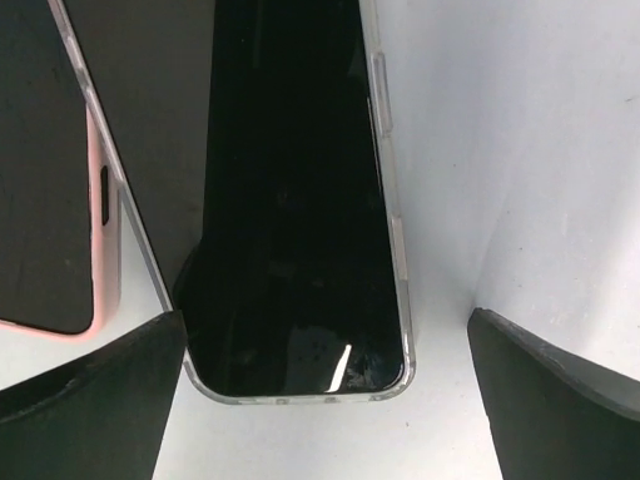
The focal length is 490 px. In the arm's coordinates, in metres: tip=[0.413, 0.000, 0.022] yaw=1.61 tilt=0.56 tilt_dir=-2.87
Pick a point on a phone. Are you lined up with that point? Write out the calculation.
Phone: at (21, 196)
Spot straight below the gripper: (325, 311)
Gap right in the picture ≈ -0.090 m
Gap up in the picture ≈ 0.035 m
Picture right, in the arm's axes = (cos(yaw), sin(yaw)) = (cos(1.61), sin(1.61)) = (-0.039, 0.999)
Picture up, in the arm's axes = (-sin(yaw), cos(yaw)) = (-0.999, -0.039)
Move = gap right × picture right + gap up × picture up = -0.090 × (-0.039, 0.999) + 0.035 × (-0.999, -0.039) = (-0.031, -0.091) m
Target = tip + move = (0.413, 0.000) + (-0.031, -0.091) = (0.382, -0.091) m
Length of the move = √((-0.031)² + (-0.091)²) = 0.096 m
Lined up (within 0.02 m)? 0.096 ≥ 0.02, so no
